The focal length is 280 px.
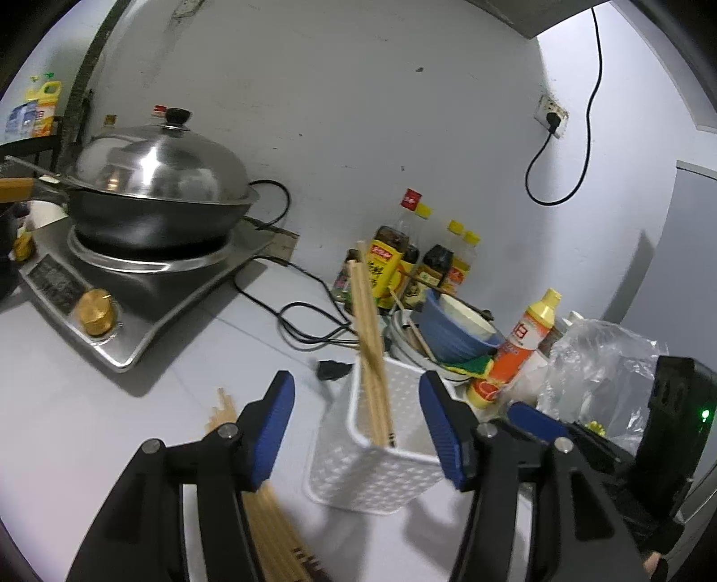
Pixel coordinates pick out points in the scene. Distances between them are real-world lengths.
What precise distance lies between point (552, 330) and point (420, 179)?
399mm

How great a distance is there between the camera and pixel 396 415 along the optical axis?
273 mm

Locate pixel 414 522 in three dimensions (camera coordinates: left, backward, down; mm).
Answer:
(-61, -213, 222)

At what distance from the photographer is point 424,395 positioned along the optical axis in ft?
0.37

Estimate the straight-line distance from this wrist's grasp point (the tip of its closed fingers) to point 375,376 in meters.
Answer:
0.10

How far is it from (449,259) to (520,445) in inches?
20.14

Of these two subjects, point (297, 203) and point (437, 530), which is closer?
point (437, 530)

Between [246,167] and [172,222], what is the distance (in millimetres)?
365

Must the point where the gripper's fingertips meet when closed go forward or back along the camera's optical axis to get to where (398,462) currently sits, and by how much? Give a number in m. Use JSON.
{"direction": "forward", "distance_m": 0.033}

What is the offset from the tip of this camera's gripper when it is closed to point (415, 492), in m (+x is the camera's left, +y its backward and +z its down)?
(-0.050, -0.057, 0.121)

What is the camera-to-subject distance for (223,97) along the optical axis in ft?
1.45

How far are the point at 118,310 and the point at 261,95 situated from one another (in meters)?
0.54

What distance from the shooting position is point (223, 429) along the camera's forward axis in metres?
0.07

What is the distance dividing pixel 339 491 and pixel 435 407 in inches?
6.10

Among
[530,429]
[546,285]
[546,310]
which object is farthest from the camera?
[546,285]

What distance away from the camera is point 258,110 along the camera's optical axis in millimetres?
465

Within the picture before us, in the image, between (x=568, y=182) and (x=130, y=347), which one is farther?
(x=568, y=182)

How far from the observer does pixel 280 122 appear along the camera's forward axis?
0.48m

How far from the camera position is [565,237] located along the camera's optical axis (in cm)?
55.5

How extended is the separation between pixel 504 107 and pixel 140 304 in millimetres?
749

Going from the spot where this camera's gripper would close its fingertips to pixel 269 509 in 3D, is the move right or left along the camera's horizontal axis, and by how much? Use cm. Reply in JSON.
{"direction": "left", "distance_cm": 7.3}

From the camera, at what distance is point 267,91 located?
0.45 metres

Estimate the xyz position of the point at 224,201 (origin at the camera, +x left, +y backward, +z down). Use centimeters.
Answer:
(16.3, -29.9, -13.1)

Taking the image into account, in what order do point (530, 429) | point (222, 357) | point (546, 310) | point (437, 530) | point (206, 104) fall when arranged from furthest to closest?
point (206, 104) > point (546, 310) > point (222, 357) > point (437, 530) > point (530, 429)

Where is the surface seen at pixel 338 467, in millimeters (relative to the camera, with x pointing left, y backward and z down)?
(12, -175, 118)

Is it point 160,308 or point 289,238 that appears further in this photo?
point 289,238

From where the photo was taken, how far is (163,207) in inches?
8.38
